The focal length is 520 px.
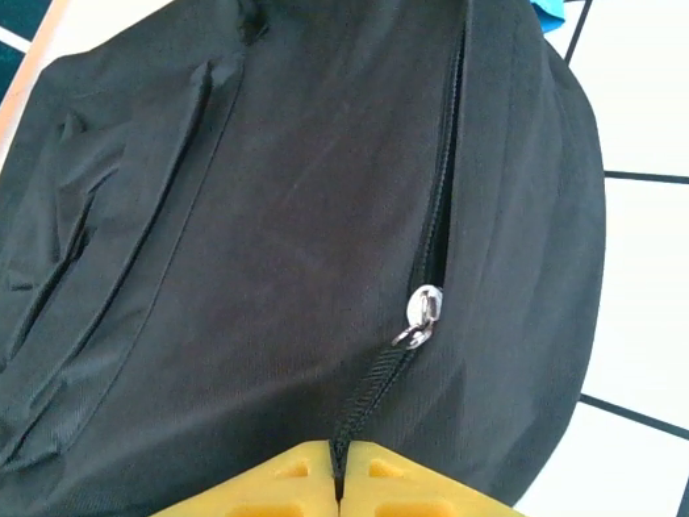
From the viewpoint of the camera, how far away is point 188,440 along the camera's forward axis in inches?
7.44

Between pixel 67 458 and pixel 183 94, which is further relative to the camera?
pixel 183 94

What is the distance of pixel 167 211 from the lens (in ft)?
0.866

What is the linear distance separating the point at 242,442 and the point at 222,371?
31mm

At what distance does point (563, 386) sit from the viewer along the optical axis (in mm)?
168

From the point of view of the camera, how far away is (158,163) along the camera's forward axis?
276mm

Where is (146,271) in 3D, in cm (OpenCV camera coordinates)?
(-9.7, 0.7, 25.1)

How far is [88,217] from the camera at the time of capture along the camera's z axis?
291mm

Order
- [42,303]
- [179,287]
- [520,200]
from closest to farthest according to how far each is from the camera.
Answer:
[520,200], [179,287], [42,303]

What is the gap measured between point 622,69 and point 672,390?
152mm

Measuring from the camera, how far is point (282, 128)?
0.825ft

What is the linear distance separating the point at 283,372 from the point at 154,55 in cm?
25.0

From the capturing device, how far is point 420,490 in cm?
7.3

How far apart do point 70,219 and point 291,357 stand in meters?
0.183

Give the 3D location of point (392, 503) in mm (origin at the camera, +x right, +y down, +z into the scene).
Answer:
(7, 34, 70)

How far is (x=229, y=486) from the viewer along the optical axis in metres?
0.073

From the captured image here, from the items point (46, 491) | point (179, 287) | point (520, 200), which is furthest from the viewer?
point (179, 287)

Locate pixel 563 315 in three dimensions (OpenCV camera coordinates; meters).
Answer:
(0.071, 0.018, 0.170)

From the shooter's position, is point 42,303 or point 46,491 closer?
point 46,491

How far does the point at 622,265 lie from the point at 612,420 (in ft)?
0.213

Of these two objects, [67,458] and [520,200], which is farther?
[67,458]

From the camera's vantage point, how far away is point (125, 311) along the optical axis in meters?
0.244

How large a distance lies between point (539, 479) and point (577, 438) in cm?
2.3
